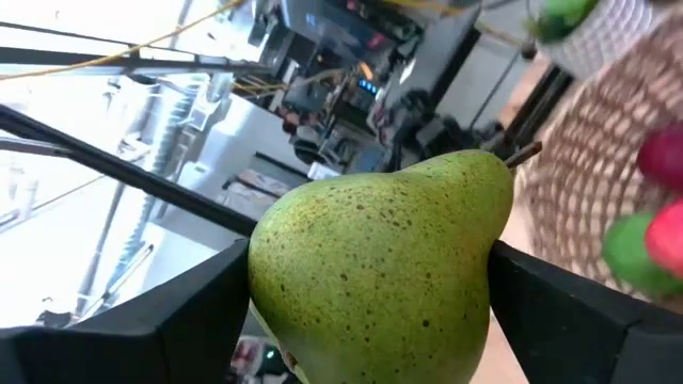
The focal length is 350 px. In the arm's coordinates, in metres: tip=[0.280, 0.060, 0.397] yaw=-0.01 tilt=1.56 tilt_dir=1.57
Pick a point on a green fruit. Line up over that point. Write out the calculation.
Green fruit: at (370, 244)
Where the gripper would land: (372, 252)
Gap right in the picture ≈ 0.012 m
Gap up in the picture ≈ -0.022 m (measured parallel to the ground, though from here the point appears above the landing spot)
Picture right, in the arm's axes = (cos(yaw), sin(yaw)) = (cos(-0.01), sin(-0.01)) = (1.000, -0.010)
Picture up, in the arm's axes = (-sin(yaw), cos(yaw)) = (0.010, 1.000)
Move = gap right × picture right + gap up × picture up = 0.012 × (1.000, -0.010) + (-0.022) × (0.010, 1.000) = (0.012, -0.022) m
Goal = tip + move = (0.280, 0.060) + (0.012, -0.022) = (0.292, 0.038) m
Distance to move = √(0.012² + (-0.022)²) = 0.025 m
Lined up before the move (within 0.02 m)? 0.025 ≥ 0.02, so no
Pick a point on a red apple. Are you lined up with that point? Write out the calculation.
Red apple: at (665, 229)
Where the gripper would land: (372, 252)
Gap right in the picture ≈ 0.057 m
Gap up in the picture ≈ 0.169 m
Picture right, in the arm's axes = (cos(yaw), sin(yaw)) = (cos(-0.01), sin(-0.01)) = (1.000, -0.010)
Picture up, in the arm's axes = (-sin(yaw), cos(yaw)) = (0.010, 1.000)
Move = gap right × picture right + gap up × picture up = 0.057 × (1.000, -0.010) + 0.169 × (0.010, 1.000) = (0.059, 0.168) m
Goal = tip + move = (0.280, 0.060) + (0.059, 0.168) = (0.339, 0.228) m
Distance to move = √(0.059² + 0.168²) = 0.178 m
Lined up (within 0.02 m)? 0.178 ≥ 0.02, so no
